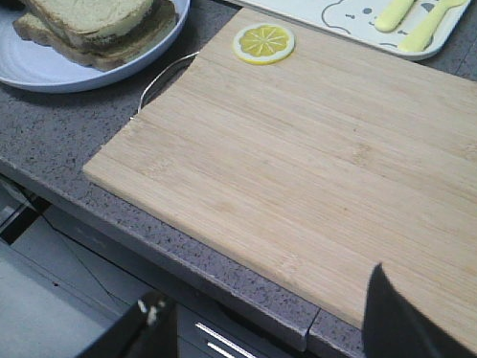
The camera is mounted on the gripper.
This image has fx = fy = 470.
Measured at the fingertips, my distance to the bread near [91, 11] is three hundred ninety-nine millimetres.
